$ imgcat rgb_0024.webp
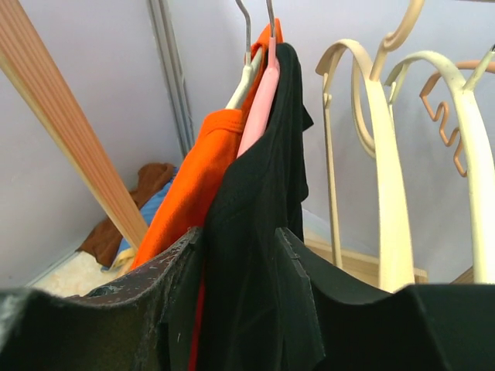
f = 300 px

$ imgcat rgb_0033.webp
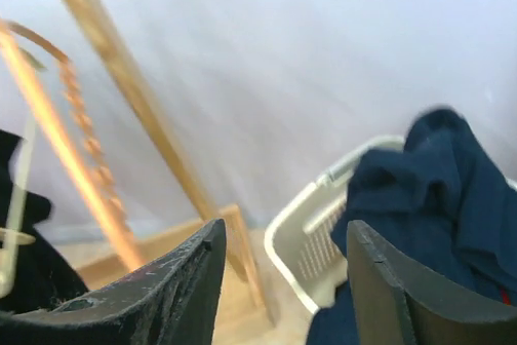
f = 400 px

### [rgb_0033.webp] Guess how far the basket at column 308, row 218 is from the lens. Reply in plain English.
The basket at column 308, row 218 sits 56.1 cm from the camera.

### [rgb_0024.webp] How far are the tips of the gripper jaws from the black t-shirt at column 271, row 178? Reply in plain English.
From the fingertips, the distance to the black t-shirt at column 271, row 178 comes to 3.1 cm.

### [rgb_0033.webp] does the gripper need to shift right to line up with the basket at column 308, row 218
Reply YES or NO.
YES

